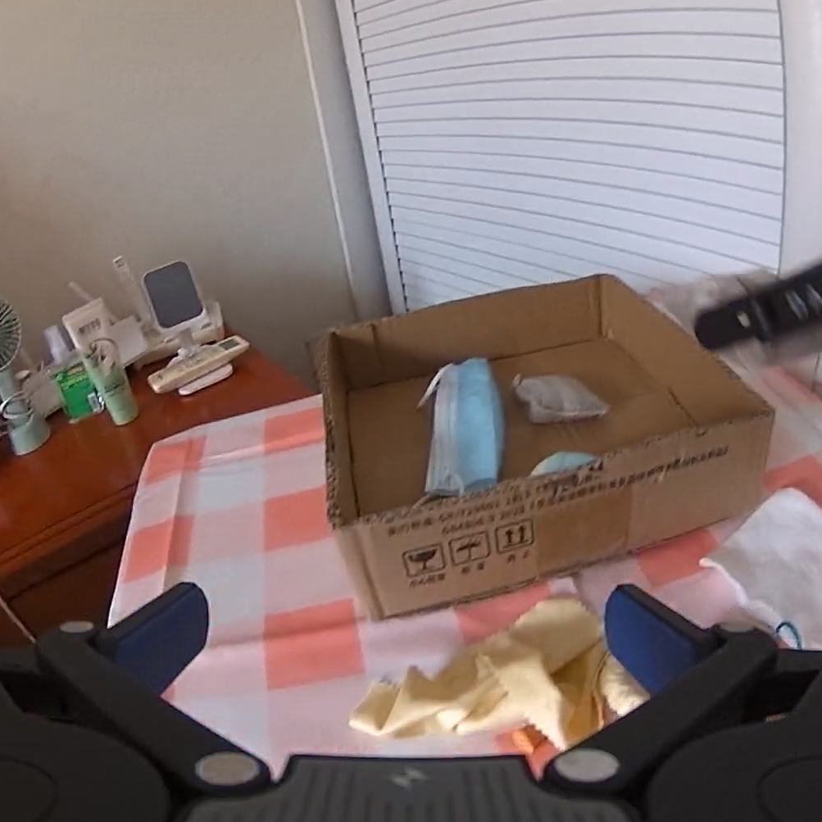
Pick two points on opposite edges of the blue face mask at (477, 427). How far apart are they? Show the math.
Physical size ≈ 4.9 cm
Edges: (432, 428), (504, 427)
Apparent size = √((504 − 432)² + (428 − 427)²) = 72 px
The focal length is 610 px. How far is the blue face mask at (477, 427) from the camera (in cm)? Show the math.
Depth = focal length × physical size / apparent size = 610 × 4.9 / 72 = 41.5 cm
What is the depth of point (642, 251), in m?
0.626
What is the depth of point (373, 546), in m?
0.298
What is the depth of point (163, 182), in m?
0.856
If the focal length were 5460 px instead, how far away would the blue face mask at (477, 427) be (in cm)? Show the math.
Depth = focal length × physical size / apparent size = 5460 × 4.9 / 72 = 371.6 cm
